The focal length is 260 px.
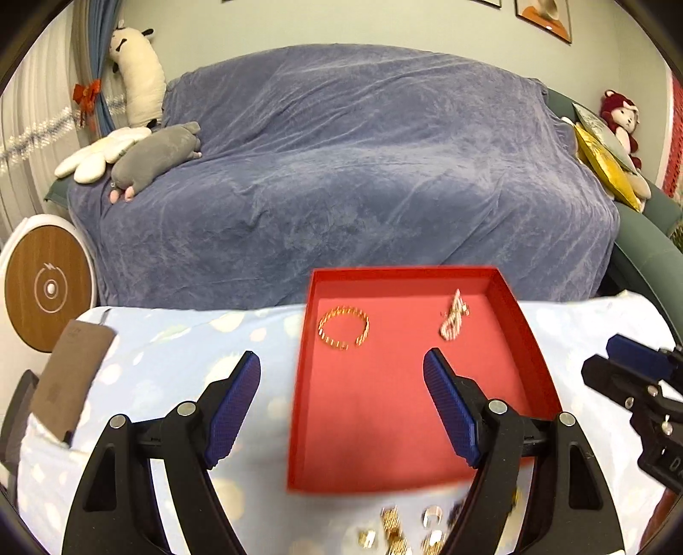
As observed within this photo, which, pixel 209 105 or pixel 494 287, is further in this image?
pixel 209 105

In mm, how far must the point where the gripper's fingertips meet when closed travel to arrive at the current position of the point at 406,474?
150

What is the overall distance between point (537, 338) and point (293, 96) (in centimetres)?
110.4

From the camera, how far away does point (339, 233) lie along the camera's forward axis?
0.70m

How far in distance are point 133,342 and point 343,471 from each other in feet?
1.05

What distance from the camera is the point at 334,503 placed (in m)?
0.17

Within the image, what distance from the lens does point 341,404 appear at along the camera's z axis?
239mm

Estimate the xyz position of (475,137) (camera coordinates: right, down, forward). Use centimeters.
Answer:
(53.5, -60.5, 84.9)

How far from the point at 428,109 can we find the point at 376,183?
53.7cm

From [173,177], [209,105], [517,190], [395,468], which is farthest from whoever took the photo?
[209,105]

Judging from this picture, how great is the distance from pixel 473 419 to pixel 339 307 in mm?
264

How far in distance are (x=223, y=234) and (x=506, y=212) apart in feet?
2.72

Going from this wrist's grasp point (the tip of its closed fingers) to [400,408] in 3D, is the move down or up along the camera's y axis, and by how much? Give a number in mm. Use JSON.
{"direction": "down", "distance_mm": 83}

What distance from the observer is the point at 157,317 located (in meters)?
0.32

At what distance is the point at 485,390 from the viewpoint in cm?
23.5

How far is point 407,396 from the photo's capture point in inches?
9.49

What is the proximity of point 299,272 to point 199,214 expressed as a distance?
1.142 ft

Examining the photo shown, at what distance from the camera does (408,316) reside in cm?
31.5

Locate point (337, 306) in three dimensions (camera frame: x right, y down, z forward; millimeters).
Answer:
(-7, 25, 331)

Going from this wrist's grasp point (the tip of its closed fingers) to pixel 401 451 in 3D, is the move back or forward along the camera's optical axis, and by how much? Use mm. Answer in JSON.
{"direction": "forward", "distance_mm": 70}

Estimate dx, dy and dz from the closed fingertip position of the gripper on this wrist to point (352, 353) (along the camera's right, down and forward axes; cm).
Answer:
(1.1, 3.7, 15.2)

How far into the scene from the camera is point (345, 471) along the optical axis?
189mm

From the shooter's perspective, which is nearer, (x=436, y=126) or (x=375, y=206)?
(x=375, y=206)

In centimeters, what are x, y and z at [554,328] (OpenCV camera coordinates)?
(30.2, 5.9, 28.6)

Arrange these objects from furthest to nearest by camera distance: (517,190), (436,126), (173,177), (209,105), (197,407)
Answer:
1. (209,105)
2. (436,126)
3. (173,177)
4. (517,190)
5. (197,407)

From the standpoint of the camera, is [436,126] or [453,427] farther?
[436,126]

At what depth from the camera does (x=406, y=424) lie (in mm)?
220
